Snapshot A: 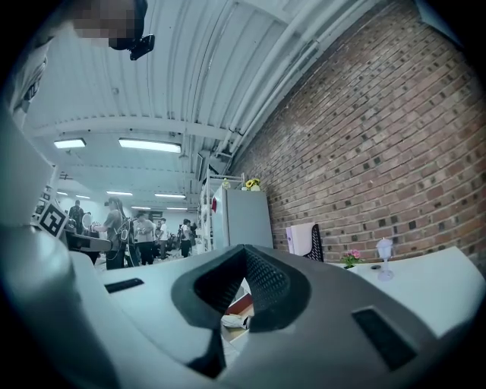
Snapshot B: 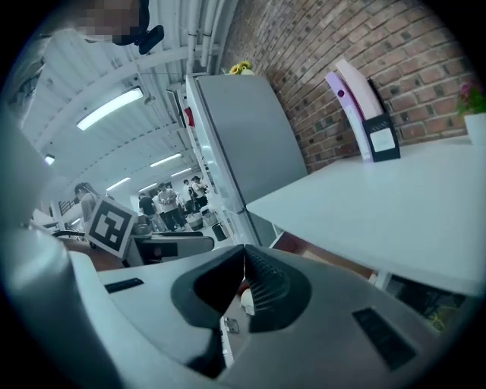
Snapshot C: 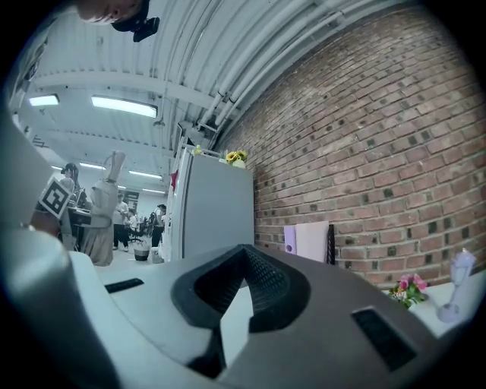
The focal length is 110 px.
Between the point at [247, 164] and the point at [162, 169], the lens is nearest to the point at [247, 164].
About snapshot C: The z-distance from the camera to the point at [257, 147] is 3.6 ft.
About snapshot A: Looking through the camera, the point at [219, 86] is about 4.4 ft away.
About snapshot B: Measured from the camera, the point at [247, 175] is 1.9 ft away.
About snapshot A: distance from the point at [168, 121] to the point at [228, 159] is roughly 4.7 ft
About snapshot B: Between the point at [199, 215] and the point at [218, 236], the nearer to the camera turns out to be the point at [218, 236].
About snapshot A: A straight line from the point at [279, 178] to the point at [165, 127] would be 7.0 ft long.
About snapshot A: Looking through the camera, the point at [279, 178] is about 4.2 ft away.
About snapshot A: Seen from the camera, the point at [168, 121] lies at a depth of 5.6 ft.
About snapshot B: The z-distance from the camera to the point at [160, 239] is 0.5 ft.
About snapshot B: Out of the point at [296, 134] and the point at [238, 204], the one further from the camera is the point at [296, 134].
